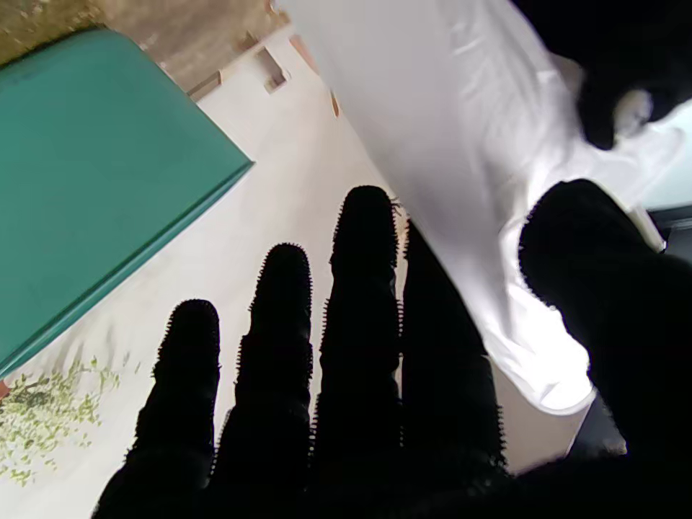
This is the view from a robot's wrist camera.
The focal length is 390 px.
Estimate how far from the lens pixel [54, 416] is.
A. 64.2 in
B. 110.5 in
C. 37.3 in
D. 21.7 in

D

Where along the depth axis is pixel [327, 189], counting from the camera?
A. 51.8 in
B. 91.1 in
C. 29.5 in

C

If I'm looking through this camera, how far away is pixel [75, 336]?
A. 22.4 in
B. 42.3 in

A

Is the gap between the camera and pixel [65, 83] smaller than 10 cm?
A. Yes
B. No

B

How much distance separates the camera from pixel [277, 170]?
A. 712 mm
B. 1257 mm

A

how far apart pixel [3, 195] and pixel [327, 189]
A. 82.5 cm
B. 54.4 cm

B

